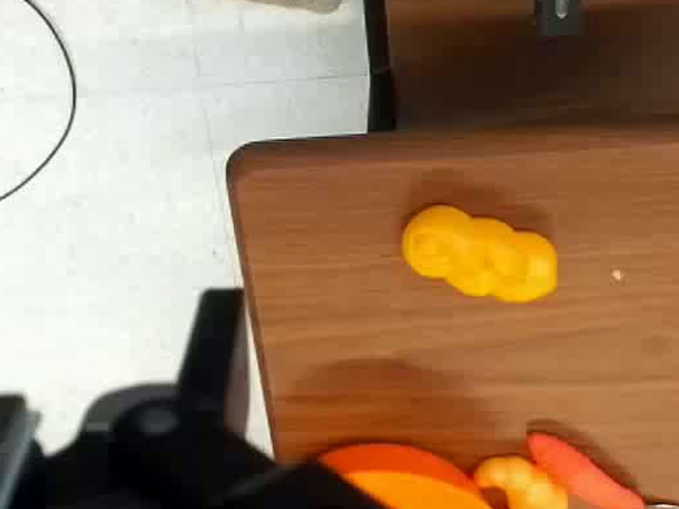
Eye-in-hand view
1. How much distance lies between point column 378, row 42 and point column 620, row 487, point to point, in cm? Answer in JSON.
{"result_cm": 84.3}
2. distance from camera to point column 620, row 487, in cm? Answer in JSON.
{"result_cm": 54.7}
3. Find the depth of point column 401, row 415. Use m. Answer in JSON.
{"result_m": 0.546}
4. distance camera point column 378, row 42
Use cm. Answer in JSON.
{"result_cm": 127.2}
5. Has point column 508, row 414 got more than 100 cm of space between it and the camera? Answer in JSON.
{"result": false}
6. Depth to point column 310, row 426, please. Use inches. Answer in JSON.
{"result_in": 21.9}
